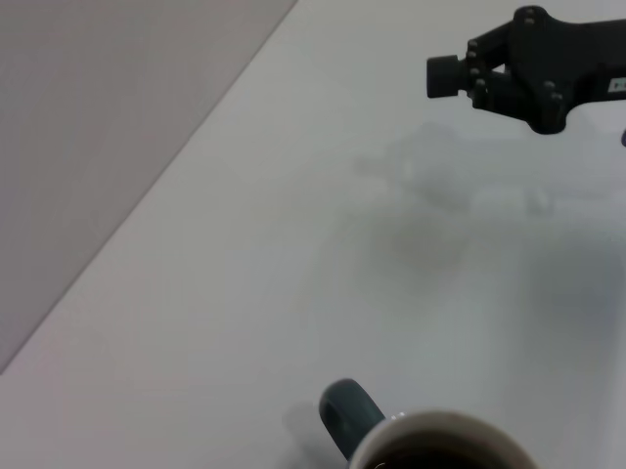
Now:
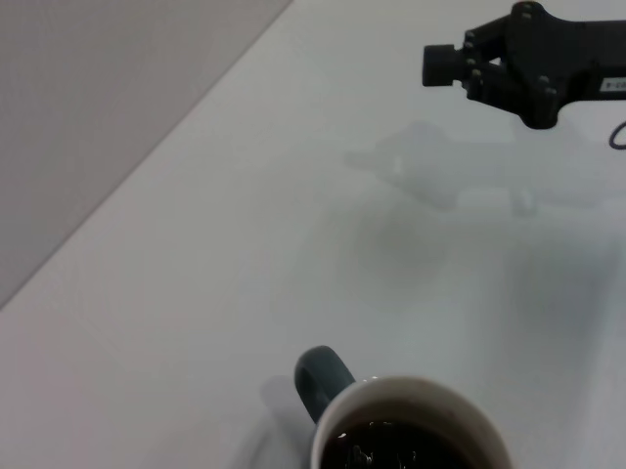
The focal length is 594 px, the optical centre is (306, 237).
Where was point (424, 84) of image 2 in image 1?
[429, 96]
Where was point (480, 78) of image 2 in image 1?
[485, 87]
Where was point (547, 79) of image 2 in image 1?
[553, 84]
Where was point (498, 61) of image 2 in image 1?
[502, 68]
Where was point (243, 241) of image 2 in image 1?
[257, 262]
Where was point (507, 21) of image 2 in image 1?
[510, 28]
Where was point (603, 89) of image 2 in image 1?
[610, 90]
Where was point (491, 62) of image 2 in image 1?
[495, 70]
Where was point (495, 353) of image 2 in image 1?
[519, 361]
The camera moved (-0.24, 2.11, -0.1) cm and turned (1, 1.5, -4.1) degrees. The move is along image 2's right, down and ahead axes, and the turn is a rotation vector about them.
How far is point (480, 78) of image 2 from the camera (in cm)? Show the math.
In image 1: (485, 87)
Lens distortion: small
With the camera's turn undone = (485, 87) rotated by (-1, -1.5, 4.1) degrees = (477, 112)
Disparity in y = 112 − 78 = 34 px
Pixels from centre = 112 − 237 = -125 px
Depth = (focal length × move down − pixels from centre × move ahead) ÷ disparity = (594 × 2.11 − (-125) × (-0.1)) ÷ 34 = (1253.34 − 12.5) ÷ 34 = 1240.84 ÷ 34 = 36.5 cm
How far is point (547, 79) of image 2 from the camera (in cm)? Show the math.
In image 1: (553, 84)
Lens distortion: small
With the camera's turn undone = (553, 84) rotated by (-1, -1.5, 4.1) degrees = (544, 114)
Disparity in y = 114 − 79 = 35 px
Pixels from centre = 114 − 237 = -123 px
Depth = (focal length × move down − pixels from centre × move ahead) ÷ disparity = (594 × 2.11 − (-123) × (-0.1)) ÷ 35 = (1253.34 − 12.3) ÷ 35 = 1241.04 ÷ 35 = 35.5 cm
